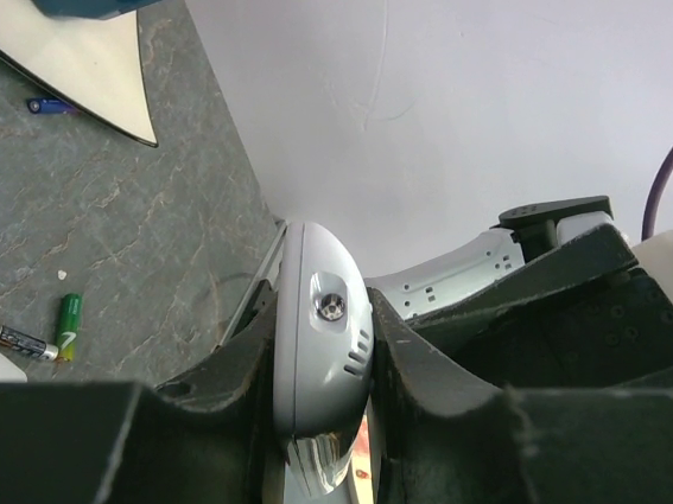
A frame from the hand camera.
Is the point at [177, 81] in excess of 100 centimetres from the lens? no
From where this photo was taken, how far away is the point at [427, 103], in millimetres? Approximately 729 millimetres.
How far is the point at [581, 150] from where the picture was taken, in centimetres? I'd estimate 74.7 centimetres.
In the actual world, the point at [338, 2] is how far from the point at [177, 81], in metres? 0.280 metres or so.
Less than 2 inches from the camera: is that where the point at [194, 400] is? no
